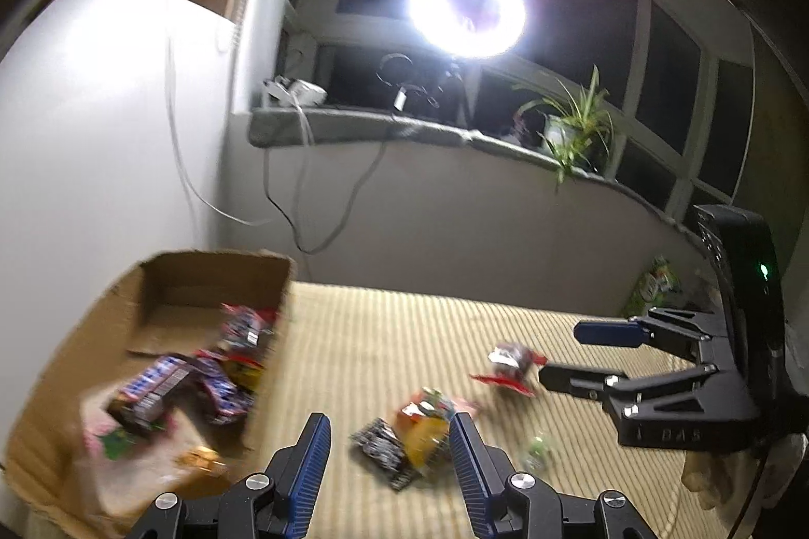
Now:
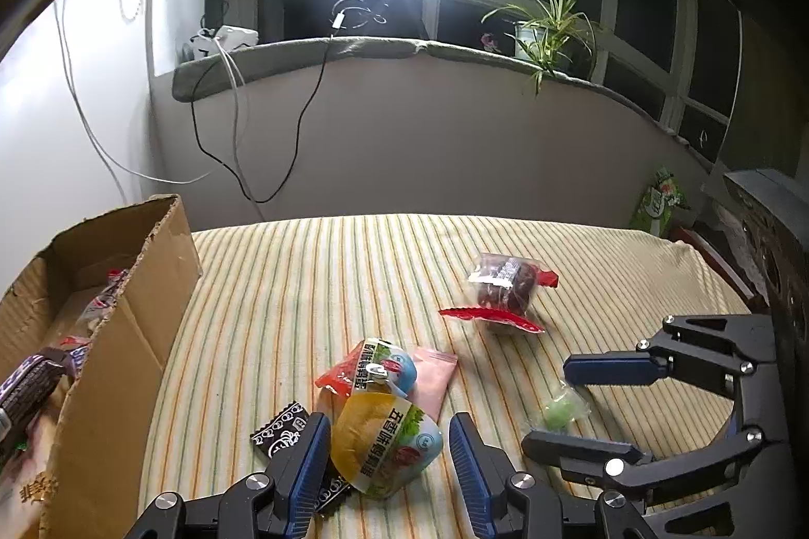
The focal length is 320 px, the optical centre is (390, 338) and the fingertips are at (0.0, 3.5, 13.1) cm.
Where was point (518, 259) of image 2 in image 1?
[522, 347]
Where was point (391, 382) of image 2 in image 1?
[443, 415]
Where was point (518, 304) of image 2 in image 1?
[520, 377]
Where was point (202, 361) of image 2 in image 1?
[307, 387]
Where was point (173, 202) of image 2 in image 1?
[290, 264]
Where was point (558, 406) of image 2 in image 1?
[537, 442]
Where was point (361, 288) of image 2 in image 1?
[417, 352]
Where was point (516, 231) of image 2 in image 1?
[523, 320]
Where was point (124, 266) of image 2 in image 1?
[238, 302]
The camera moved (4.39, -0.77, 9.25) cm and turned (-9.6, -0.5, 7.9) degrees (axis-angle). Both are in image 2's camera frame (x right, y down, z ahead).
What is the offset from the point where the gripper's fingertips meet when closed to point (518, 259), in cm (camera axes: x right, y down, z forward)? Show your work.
In image 1: (522, 347)
Lens distortion: too large to triangulate
Estimated depth ≈ 17.7 cm
Right of the camera ≈ 7.7 cm
Down from the camera ≈ -4.7 cm
From the fingertips = (right, down, depth) - fingertips = (7.7, -4.7, 17.7) - (0.0, 3.5, 13.1) = (7.7, -8.2, 4.6) cm
Between the fingers? no
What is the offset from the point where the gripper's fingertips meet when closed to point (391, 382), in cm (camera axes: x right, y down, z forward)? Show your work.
In image 1: (443, 415)
Lens distortion: small
Without the rotation = (443, 415) rotated by (9.6, 0.5, -7.9) degrees = (451, 352)
Disparity in x = 451 - 391 = 60 px
Pixels from centre = 451 - 390 = 61 px
Depth = (focal length × move right - pixels from centre × move ahead) / disparity = (320 × 4.39 - 61 × 9.25) / 60 = (1404.8 - 564.25) / 60 = 840.55 / 60 = 14.0 cm
Right of the camera = (x - centre x) × depth / focal length = (391 - 390) × 14.0 / 320 = 0.0 cm
Down from the camera = (y - centre y) × depth / focal length = (382 - 338) × 14.0 / 320 = 1.9 cm
From the fingertips = (right, down, depth) - fingertips = (0.0, 1.9, 14.0) - (0.0, 3.5, 13.1) = (0.0, -1.6, 0.9) cm
Between the fingers? maybe
